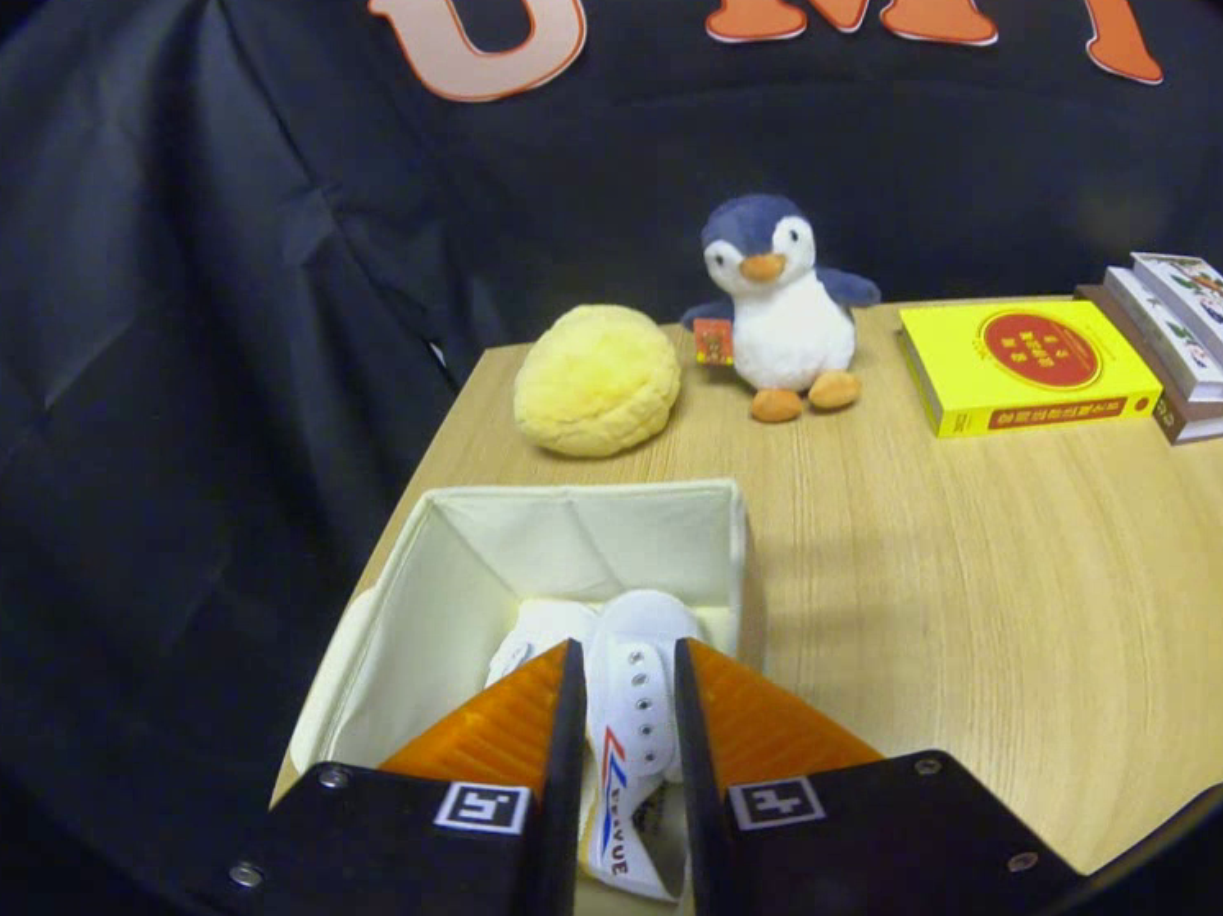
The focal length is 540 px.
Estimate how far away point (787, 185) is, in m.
0.570
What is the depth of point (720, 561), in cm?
29.2
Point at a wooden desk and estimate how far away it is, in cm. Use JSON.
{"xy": [1032, 605], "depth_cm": 27.9}
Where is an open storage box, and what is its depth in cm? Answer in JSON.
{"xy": [474, 564], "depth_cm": 32.0}
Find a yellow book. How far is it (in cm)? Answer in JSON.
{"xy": [1027, 364], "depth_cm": 40.1}
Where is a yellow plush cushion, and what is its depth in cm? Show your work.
Location: (597, 379)
Endpoints: (513, 381), (681, 381)
Apparent span = 681 - 513 = 168 px
Actual span ≈ 15.0 cm
Distance from the camera = focal length · actual span / apparent span = 540 · 15.0 / 168 = 48.2 cm
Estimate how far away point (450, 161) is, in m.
0.671
